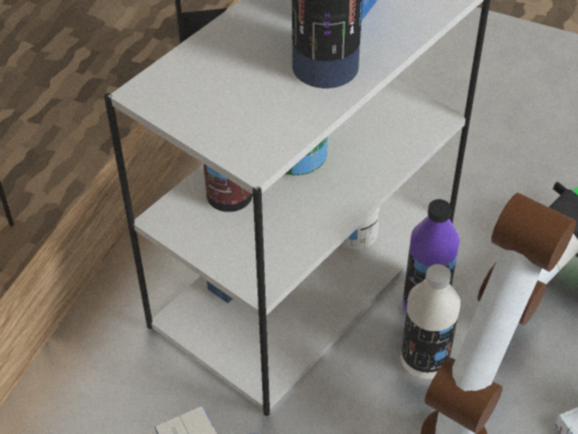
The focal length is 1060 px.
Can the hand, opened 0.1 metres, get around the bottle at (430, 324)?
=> Yep
